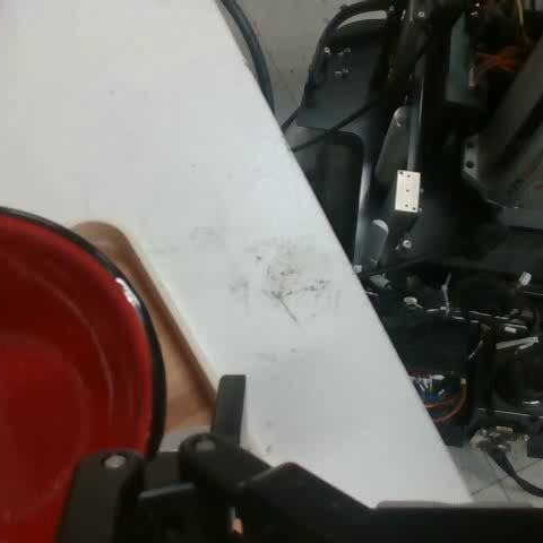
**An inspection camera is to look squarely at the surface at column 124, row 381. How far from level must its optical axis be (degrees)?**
23 degrees

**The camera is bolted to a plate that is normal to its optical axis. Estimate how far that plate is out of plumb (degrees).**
72 degrees

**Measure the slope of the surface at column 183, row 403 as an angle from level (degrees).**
2 degrees

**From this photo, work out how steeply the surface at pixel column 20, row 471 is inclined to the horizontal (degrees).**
0 degrees

